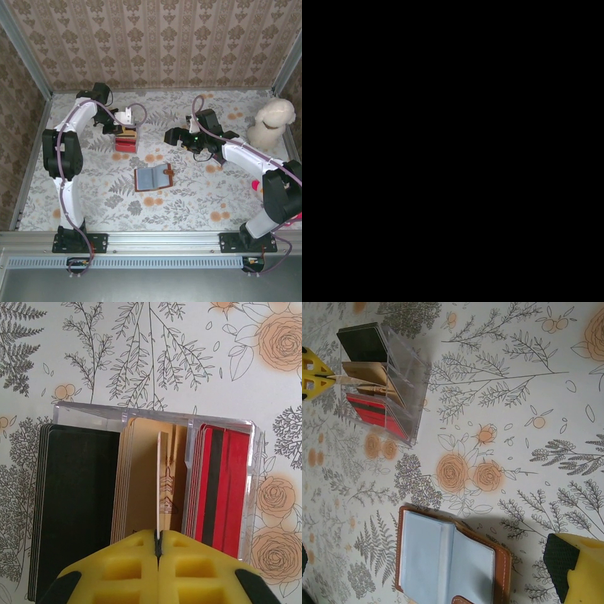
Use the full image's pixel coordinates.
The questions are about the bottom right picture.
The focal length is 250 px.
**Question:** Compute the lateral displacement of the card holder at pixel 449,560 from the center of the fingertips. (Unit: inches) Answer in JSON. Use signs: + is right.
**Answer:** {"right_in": 1.0}

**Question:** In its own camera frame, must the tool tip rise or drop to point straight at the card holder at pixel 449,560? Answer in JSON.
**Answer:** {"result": "down"}

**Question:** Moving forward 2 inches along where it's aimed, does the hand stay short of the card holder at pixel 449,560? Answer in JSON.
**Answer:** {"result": true}

